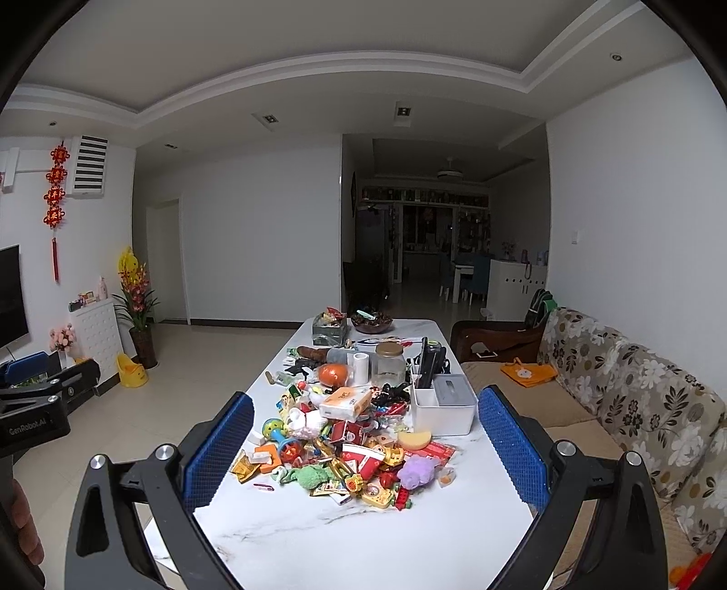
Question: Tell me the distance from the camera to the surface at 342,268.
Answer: 3.47 m.

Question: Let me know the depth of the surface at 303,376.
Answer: 1.01 m.

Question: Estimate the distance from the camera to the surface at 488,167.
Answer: 4.45 m.

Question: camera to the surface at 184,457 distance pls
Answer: 0.07 m.

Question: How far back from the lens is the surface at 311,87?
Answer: 1.73 m.

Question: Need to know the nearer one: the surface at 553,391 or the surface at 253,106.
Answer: The surface at 553,391.

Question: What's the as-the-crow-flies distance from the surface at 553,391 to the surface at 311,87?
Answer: 2.92 m.

